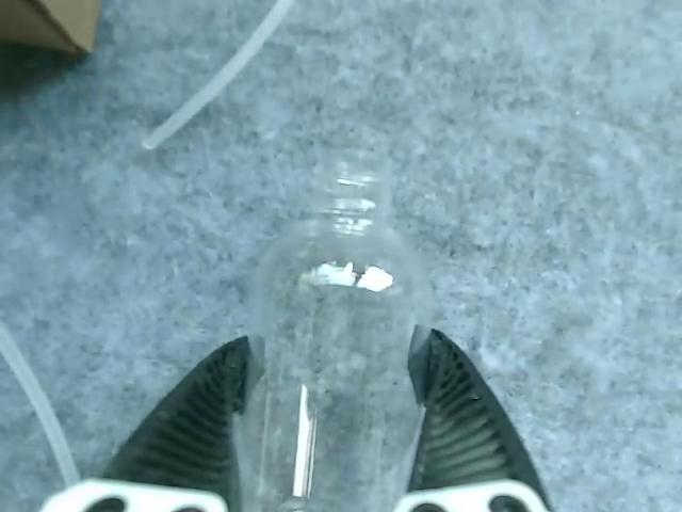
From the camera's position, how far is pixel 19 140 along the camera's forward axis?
0.441 feet

